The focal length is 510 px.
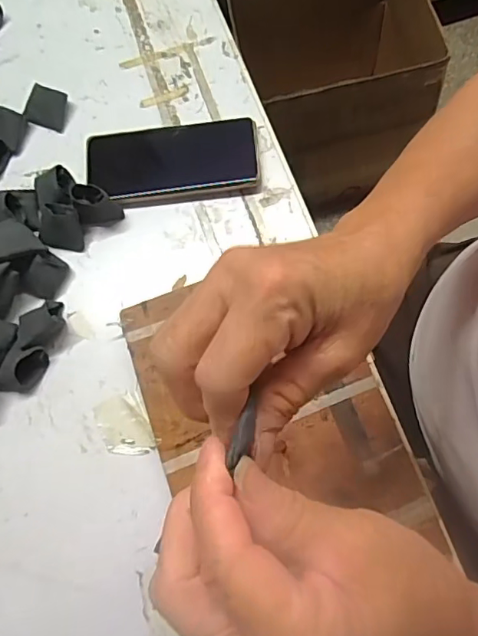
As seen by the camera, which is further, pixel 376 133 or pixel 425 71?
pixel 376 133

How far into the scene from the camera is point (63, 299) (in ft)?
1.55

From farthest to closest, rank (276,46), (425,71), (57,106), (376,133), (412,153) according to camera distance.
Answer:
(276,46), (376,133), (425,71), (57,106), (412,153)

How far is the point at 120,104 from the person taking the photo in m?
0.52

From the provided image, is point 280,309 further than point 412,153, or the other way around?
point 412,153

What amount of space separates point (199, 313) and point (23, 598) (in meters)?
0.34

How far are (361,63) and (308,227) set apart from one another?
102.0 cm

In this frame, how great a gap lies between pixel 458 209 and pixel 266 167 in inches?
10.42

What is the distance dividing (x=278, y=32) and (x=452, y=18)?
1.986 feet

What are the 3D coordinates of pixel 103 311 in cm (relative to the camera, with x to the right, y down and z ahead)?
(-11.3, -0.9, 46.7)

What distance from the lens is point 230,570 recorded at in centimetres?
15.6

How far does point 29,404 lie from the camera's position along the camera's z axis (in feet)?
1.49

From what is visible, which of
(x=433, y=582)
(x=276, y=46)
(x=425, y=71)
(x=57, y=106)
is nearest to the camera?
(x=433, y=582)

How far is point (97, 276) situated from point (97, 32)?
0.28 metres

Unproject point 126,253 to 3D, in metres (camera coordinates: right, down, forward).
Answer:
(-0.099, -0.062, 0.481)

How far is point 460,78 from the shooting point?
1.33m

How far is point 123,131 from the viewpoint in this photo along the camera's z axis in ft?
1.67

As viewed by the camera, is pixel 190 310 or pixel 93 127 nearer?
pixel 190 310

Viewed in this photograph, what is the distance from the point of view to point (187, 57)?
1.721ft

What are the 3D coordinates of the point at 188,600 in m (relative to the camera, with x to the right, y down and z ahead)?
(-0.014, 0.086, 0.170)

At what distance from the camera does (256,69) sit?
3.913 ft

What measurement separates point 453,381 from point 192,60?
412 millimetres

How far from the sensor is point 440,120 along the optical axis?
284 mm
